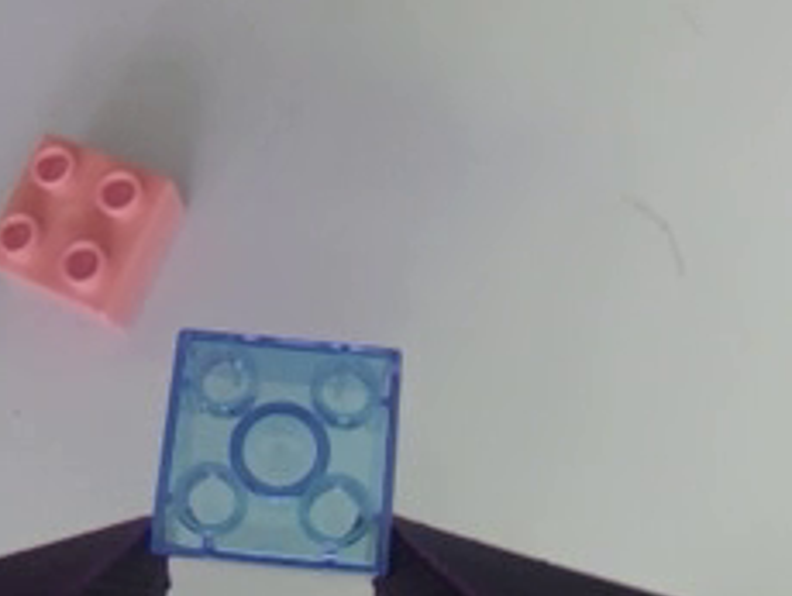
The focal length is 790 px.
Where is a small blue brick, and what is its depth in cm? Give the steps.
Position in the image: (284, 449)
Opposite edges: (163, 441), (393, 462)
Span in the image = sqrt((393 - 163)^2 + (462 - 441)^2) = 231 px
Real span ≈ 3.0 cm
Depth = focal length * real span / span in the image = 790 * 3.0 / 231 = 10.3 cm
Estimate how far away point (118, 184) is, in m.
0.155
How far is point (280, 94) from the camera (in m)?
0.178
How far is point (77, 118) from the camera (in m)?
0.180
